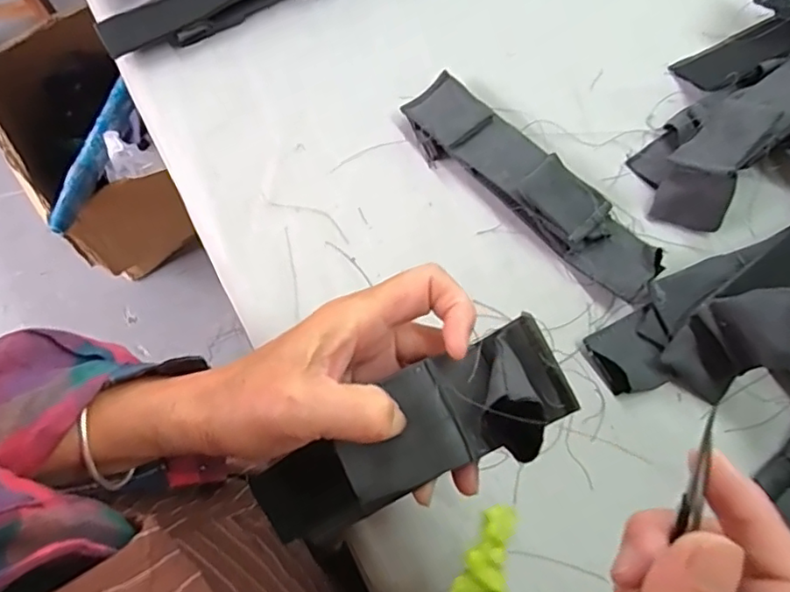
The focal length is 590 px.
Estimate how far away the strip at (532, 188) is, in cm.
38.4
